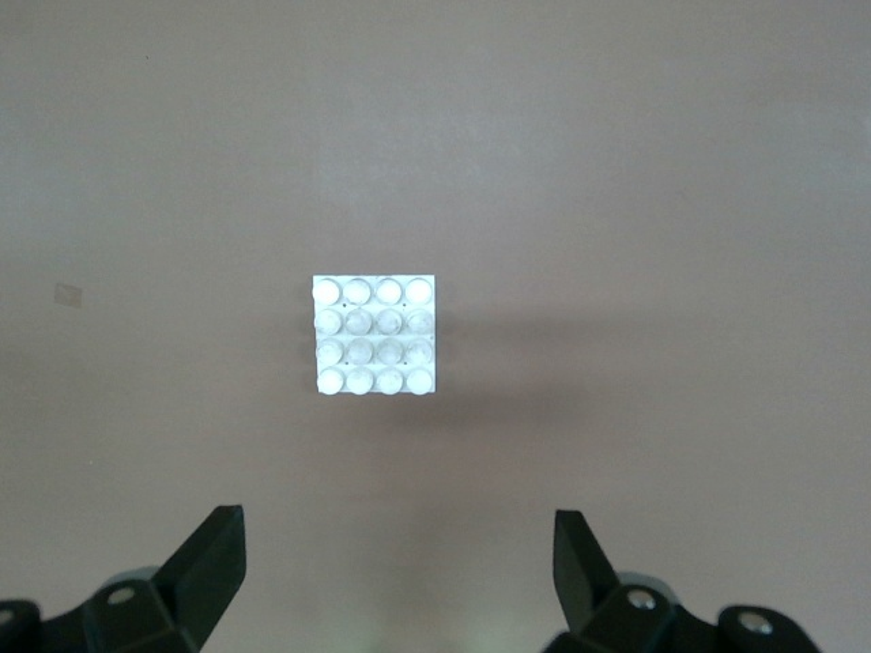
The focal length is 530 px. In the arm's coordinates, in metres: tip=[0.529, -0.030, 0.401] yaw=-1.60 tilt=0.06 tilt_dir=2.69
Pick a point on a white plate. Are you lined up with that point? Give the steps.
White plate: pixel (374, 336)
Spot straight below the gripper: (434, 321)
Error right in the picture ≈ -0.063 m
Error up in the picture ≈ -0.016 m
Picture right, in the arm's axes = (cos(yaw), sin(yaw)) = (cos(-1.60), sin(-1.60)) = (-0.029, -1.000)
Picture up, in the arm's axes = (-sin(yaw), cos(yaw)) = (1.000, -0.029)
Move = error right × picture right + error up × picture up = -0.063 × (-0.029, -1.000) + (-0.016) × (1.000, -0.029) = (-0.014, 0.063) m
Goal = tip + move = (0.529, -0.030) + (-0.014, 0.063) = (0.515, 0.033) m
Length of the move = √((-0.014)² + 0.063²) = 0.065 m
Lined up (within 0.02 m)? 0.065 ≥ 0.02, so no
